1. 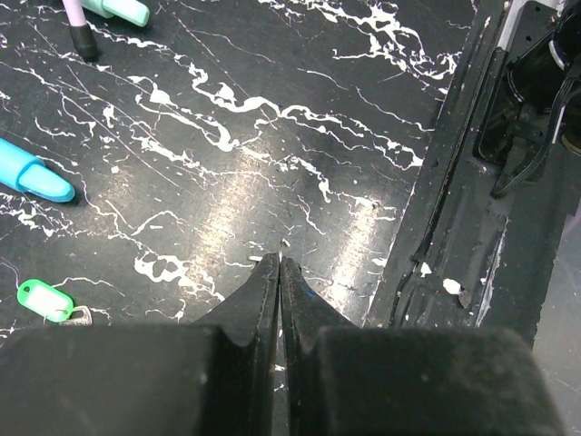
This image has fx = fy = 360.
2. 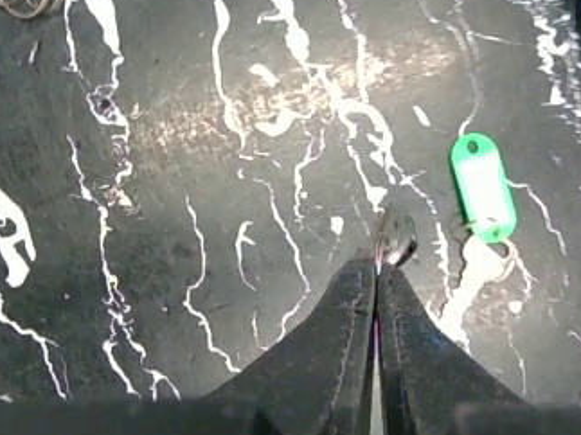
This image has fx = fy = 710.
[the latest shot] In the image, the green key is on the right.
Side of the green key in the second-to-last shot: left.
